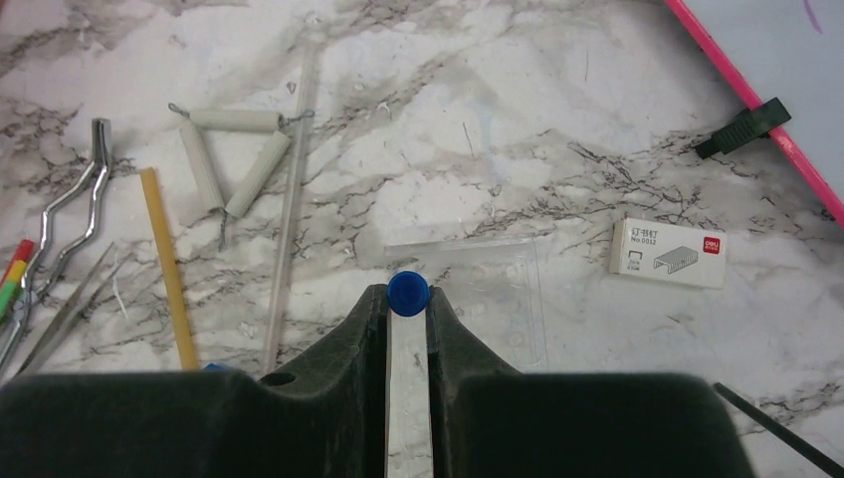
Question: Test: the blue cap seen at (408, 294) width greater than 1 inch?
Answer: no

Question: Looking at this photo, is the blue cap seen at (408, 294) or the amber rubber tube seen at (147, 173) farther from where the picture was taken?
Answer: The amber rubber tube is the farther one.

